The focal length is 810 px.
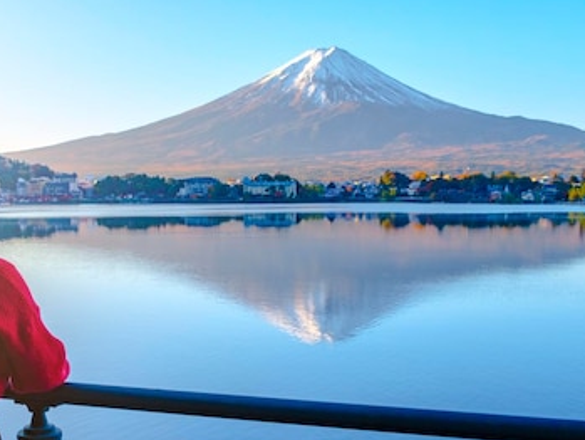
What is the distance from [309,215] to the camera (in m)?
54.4

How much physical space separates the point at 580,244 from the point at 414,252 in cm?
724

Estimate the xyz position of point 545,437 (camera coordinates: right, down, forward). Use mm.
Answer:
(391, 335, 1254)

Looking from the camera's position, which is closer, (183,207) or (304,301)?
(304,301)

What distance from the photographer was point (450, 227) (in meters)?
39.2

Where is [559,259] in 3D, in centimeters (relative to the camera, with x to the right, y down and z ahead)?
(767, 113, 2333)

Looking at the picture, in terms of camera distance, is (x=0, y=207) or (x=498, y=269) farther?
(x=0, y=207)

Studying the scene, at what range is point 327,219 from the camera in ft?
161

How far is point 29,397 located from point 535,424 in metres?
0.93

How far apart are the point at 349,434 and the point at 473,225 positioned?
34620 mm

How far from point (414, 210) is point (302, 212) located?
948cm

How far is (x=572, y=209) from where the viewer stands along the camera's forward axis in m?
68.8

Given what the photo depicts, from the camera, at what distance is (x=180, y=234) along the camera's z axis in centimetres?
3417

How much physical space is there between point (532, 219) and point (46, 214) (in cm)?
3353

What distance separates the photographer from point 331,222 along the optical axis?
44677 millimetres

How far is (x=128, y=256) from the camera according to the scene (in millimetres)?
23696

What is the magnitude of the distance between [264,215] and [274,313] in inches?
1537

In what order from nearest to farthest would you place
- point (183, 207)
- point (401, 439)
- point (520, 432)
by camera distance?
point (520, 432) → point (401, 439) → point (183, 207)

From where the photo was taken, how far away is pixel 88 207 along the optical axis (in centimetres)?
7575

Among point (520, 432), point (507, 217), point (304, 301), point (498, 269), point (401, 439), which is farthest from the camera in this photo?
point (507, 217)

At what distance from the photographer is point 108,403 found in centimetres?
150

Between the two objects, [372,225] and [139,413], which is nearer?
[139,413]

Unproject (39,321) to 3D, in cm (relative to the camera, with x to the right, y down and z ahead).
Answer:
(-47, 19, 149)
